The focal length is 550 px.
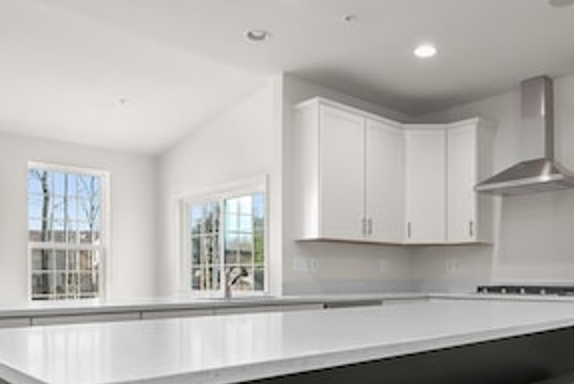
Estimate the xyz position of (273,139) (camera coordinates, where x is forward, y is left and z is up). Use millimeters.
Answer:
(4720, 95, 413)

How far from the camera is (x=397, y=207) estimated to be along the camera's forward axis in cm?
487

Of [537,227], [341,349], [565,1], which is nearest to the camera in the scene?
[341,349]

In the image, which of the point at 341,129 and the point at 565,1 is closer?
the point at 565,1

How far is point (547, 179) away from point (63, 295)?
198 inches

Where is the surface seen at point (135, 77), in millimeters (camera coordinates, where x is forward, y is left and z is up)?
(4973, 1264, 937)

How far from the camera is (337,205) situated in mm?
4454

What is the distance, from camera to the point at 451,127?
4905 mm

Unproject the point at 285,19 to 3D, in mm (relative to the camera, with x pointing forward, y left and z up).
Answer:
(3757, -9, 1092)

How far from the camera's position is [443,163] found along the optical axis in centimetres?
489

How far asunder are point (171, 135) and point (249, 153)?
4.56 feet

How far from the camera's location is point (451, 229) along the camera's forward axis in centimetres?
478

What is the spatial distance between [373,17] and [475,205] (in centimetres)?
193

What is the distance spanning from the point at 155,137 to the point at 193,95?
3.72 ft

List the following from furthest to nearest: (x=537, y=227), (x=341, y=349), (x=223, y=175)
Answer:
(x=223, y=175) > (x=537, y=227) > (x=341, y=349)

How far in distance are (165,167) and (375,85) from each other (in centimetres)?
289

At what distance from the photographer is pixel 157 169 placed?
6.78m

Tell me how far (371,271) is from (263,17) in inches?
96.5

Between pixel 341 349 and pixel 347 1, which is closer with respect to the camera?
pixel 341 349

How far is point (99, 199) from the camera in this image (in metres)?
6.49

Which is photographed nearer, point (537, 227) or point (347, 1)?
point (347, 1)

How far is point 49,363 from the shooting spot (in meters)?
0.95

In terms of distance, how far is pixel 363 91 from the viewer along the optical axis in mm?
5032
